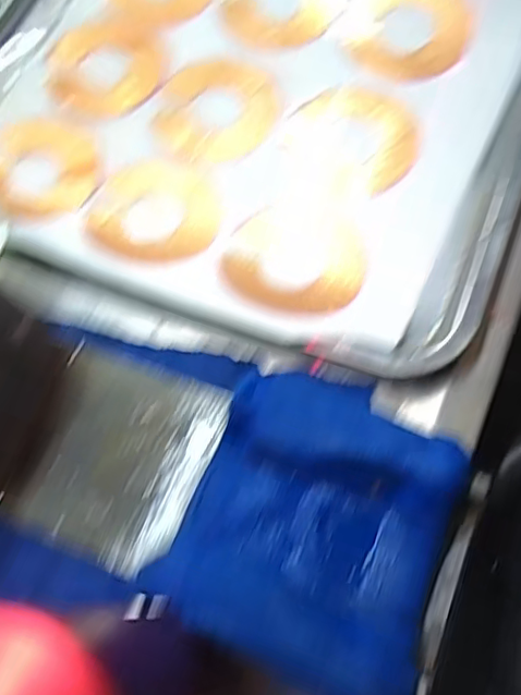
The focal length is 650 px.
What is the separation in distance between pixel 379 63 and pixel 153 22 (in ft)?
0.544

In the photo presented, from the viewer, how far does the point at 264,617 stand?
0.280m

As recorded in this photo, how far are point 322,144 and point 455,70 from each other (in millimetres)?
99

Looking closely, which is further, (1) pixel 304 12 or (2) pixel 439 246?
(1) pixel 304 12

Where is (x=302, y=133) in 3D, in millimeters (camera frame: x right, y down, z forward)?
(27, -139, 421)

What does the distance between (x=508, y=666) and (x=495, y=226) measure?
232mm

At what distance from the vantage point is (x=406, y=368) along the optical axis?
1.100ft

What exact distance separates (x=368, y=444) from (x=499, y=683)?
157 mm

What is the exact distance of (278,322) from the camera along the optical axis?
34.8 centimetres

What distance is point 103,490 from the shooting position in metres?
0.337

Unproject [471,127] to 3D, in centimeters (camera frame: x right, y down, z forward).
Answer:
(13.1, -13.6, 40.0)

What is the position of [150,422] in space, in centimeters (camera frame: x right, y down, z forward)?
(-5.9, 4.0, 34.9)

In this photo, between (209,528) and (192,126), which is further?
(192,126)

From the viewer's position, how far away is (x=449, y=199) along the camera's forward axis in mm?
384

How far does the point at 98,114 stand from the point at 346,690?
0.374 metres

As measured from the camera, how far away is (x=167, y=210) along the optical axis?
0.402 metres

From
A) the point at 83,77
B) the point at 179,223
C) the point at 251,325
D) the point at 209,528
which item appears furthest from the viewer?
the point at 83,77

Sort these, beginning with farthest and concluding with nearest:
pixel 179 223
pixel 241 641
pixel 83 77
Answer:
pixel 83 77, pixel 179 223, pixel 241 641

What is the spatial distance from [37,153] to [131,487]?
23.4 centimetres

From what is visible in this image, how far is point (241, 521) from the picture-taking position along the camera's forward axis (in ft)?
0.990

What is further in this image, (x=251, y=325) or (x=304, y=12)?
(x=304, y=12)

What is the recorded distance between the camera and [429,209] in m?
0.385

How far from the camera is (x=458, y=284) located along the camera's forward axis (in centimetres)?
36.1
